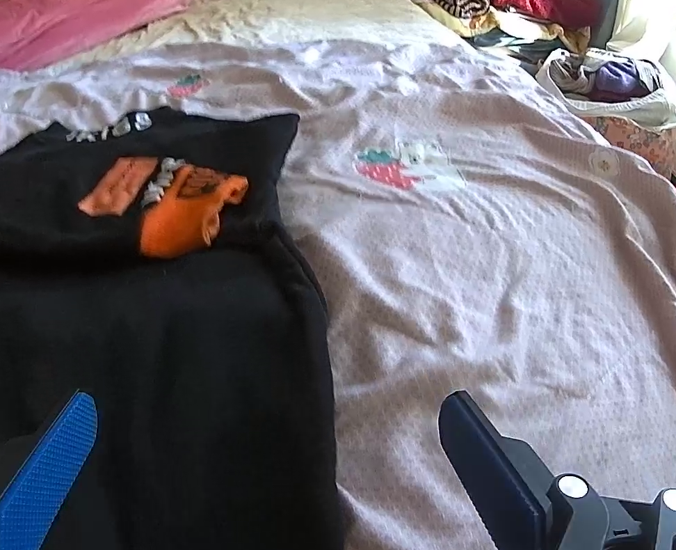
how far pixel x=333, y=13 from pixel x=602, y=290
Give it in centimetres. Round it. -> 99 cm
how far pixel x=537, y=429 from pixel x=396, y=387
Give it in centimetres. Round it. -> 8 cm
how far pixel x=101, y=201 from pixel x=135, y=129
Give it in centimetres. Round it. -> 14 cm
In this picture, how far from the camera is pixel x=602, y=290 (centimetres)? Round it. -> 27 cm
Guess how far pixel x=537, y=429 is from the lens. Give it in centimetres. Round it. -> 18 cm
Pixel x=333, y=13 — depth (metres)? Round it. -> 0.96 m
